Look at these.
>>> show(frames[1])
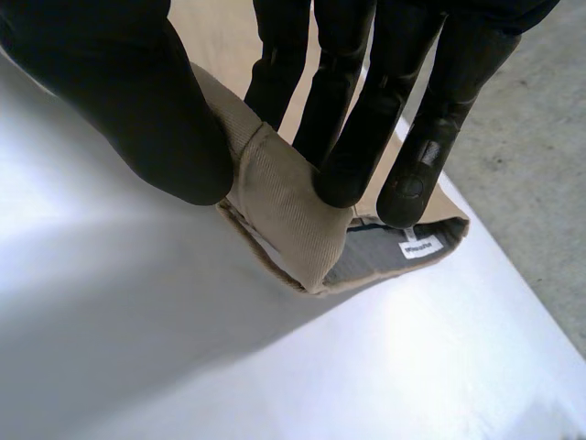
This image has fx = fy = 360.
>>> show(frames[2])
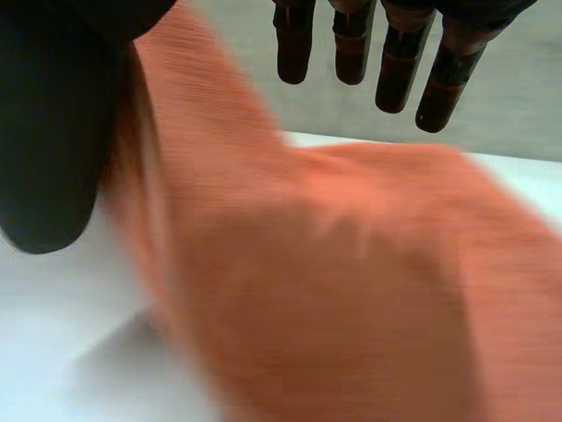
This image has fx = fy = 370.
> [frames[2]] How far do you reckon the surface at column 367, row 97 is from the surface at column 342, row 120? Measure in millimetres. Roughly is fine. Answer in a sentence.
I get 56 mm.
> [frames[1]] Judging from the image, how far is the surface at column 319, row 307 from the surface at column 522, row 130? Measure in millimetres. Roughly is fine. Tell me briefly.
Estimated: 499 mm.
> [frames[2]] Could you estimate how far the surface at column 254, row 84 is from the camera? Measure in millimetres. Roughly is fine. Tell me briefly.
Depth: 670 mm.
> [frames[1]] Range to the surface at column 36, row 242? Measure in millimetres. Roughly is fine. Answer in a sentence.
The surface at column 36, row 242 sits about 145 mm away.
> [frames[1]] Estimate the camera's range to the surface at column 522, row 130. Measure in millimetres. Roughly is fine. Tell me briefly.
Somewhere near 545 mm.
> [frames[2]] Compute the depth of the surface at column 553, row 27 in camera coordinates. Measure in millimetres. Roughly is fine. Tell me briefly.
Depth: 495 mm.
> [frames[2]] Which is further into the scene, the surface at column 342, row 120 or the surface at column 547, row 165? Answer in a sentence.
That's the surface at column 342, row 120.
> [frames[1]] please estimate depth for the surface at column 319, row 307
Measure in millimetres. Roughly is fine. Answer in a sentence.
The camera is 229 mm from the surface at column 319, row 307.
